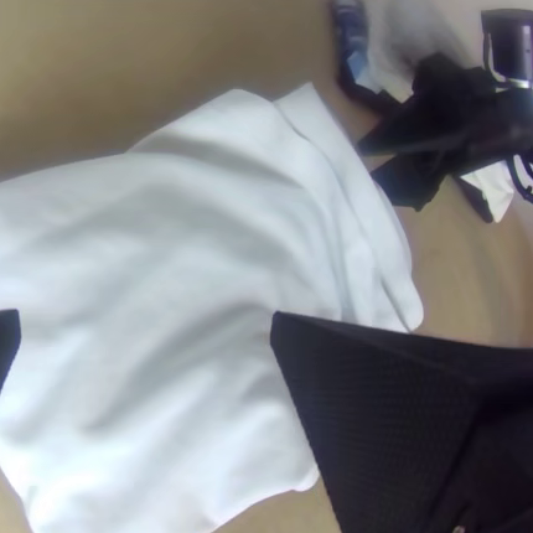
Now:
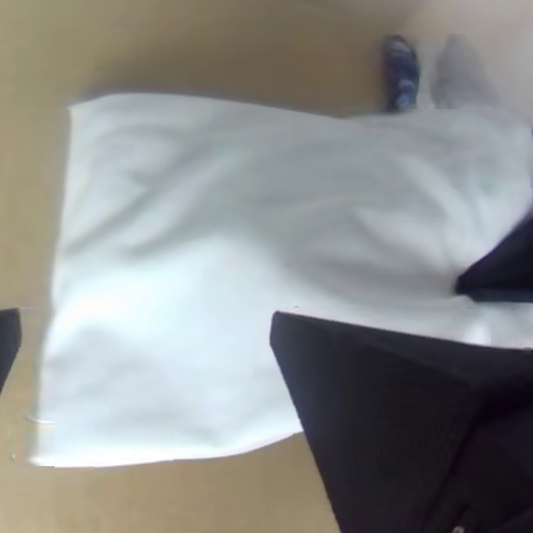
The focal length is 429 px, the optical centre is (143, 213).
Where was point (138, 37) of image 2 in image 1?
[50, 54]
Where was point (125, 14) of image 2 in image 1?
[35, 31]
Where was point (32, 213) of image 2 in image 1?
out of view
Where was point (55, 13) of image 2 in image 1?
out of view
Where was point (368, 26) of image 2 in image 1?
out of view
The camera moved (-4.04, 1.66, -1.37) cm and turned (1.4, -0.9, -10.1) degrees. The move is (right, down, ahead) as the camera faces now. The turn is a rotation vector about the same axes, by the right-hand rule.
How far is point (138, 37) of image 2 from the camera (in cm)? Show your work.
Match in image 1: (50, 54)
Lens distortion: too large to triangulate
Estimated depth ≈ 32.8 cm
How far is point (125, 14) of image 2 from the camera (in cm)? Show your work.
Match in image 1: (35, 31)
Lens distortion: too large to triangulate
Estimated depth ≈ 33.5 cm
